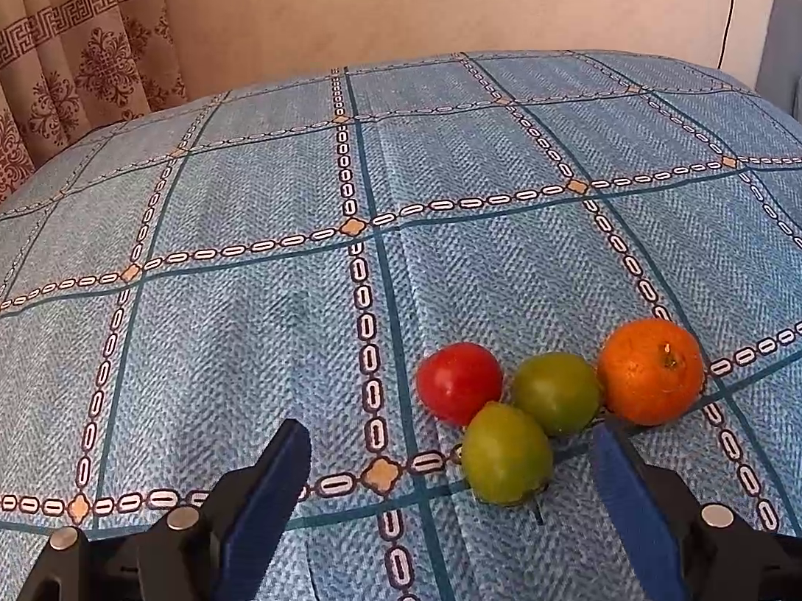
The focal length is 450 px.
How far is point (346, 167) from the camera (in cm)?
26.2
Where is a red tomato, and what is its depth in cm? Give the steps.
Location: (457, 378)
Opposite edges: (426, 407), (492, 355)
Apparent size = sqrt((492 - 426)^2 + (407 - 355)^2) = 84 px
Physical size ≈ 2.8 cm
Depth = focal length * physical size / apparent size = 450 * 2.8 / 84 = 15.0 cm
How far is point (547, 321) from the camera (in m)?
0.18
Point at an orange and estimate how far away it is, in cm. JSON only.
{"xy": [649, 369], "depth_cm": 13.6}
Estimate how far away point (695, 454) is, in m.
0.14
